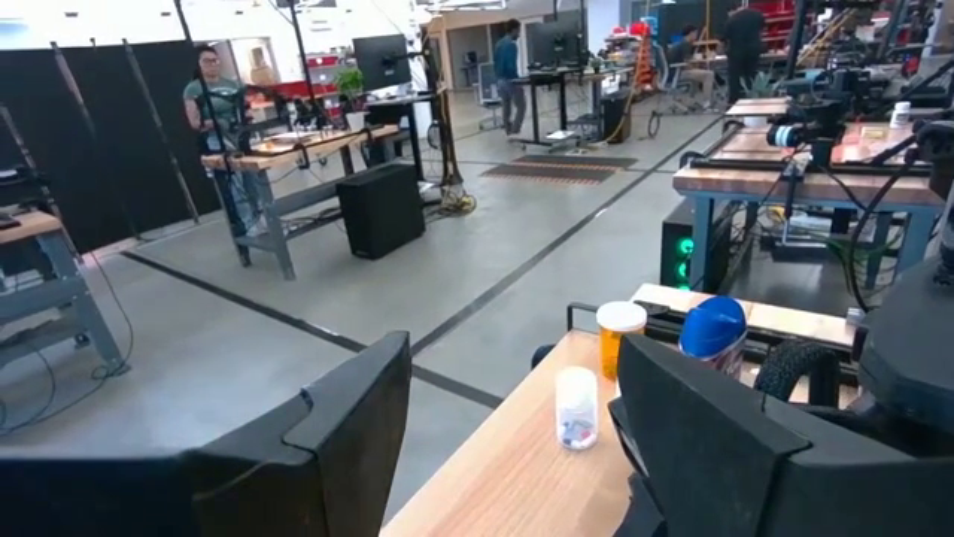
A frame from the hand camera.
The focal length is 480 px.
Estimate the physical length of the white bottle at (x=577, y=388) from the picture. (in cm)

6.8

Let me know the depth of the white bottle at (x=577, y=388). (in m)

0.381

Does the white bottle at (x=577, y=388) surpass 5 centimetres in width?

nope

